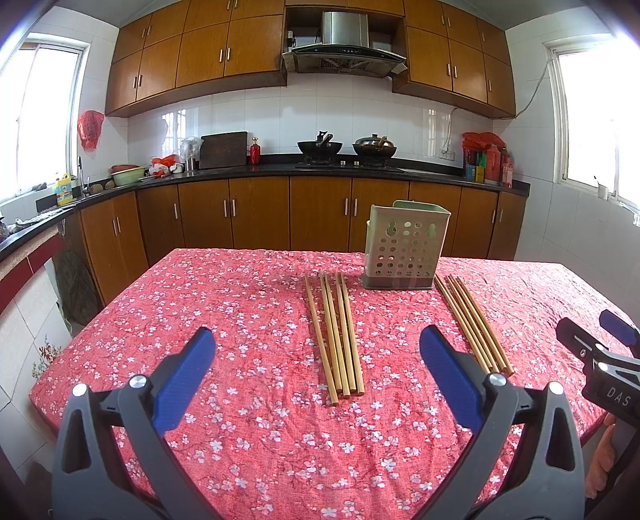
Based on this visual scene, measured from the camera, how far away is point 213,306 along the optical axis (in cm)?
35.2

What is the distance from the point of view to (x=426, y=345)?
103 mm

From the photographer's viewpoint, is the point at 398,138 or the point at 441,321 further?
the point at 398,138

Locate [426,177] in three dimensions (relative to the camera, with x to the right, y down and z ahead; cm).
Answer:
(71.4, -56.4, 146.8)

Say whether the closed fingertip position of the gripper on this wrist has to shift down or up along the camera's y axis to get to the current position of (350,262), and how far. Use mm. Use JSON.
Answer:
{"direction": "up", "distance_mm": 32}

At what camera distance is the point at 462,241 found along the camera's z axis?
1.64 meters

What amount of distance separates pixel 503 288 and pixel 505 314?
4.64 inches

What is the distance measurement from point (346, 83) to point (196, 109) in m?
1.32

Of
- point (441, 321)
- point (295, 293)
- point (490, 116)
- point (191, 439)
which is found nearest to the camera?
point (191, 439)

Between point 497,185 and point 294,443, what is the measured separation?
7.000 ft

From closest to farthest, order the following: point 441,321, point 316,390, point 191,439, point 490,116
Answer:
point 191,439 → point 316,390 → point 441,321 → point 490,116

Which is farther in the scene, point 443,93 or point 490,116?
point 490,116

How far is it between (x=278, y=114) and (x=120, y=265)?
65.41 inches

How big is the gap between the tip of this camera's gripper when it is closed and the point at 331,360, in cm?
15.6

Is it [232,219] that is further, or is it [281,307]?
[232,219]

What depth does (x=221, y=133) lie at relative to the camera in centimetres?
178.1

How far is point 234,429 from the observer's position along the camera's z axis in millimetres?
175

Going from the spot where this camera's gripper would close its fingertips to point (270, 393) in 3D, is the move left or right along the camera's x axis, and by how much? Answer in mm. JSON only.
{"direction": "left", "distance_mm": 49}

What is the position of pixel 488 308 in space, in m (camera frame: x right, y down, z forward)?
(0.298, 0.083, 0.353)

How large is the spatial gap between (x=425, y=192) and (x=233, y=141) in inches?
60.38

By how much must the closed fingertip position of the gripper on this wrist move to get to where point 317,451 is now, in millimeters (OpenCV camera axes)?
(-1, 125, 32)

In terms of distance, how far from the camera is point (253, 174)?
140.6 centimetres

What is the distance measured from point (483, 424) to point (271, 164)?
2014mm

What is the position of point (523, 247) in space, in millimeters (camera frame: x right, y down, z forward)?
(1763, -121, 1587)

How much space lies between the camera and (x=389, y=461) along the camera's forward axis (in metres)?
0.15

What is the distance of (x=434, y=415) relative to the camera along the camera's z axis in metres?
0.19

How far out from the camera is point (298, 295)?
1.291 ft
